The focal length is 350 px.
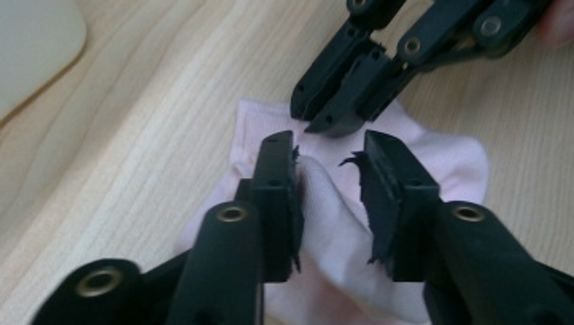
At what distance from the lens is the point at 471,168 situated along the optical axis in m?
0.138

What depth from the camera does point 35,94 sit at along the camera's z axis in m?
0.163

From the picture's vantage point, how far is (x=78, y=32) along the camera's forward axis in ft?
0.551

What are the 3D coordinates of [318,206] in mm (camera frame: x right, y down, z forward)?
(9, 13, 98)

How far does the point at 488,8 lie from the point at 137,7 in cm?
17.2

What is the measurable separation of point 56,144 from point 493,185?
0.619 ft

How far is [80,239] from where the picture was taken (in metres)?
0.133

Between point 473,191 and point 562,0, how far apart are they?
71mm

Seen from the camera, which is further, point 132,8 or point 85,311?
point 132,8

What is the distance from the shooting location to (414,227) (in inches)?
3.05

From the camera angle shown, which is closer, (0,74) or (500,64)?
(0,74)

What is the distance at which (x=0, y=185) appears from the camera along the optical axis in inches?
5.64

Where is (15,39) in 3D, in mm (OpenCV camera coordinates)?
(-107, -48, 141)

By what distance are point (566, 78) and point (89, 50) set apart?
0.243 meters

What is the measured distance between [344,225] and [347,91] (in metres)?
0.050

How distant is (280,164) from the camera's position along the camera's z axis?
3.50 inches

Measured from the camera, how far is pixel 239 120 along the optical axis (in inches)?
6.22

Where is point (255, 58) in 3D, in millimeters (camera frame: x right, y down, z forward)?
(-16, -52, 175)

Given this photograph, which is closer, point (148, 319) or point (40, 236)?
point (148, 319)

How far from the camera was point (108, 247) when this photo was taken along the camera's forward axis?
0.434 ft

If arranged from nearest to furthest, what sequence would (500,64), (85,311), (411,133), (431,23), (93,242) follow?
(85,311) < (431,23) < (93,242) < (411,133) < (500,64)

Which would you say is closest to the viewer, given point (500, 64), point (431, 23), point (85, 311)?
point (85, 311)

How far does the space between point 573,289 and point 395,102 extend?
4.45 inches
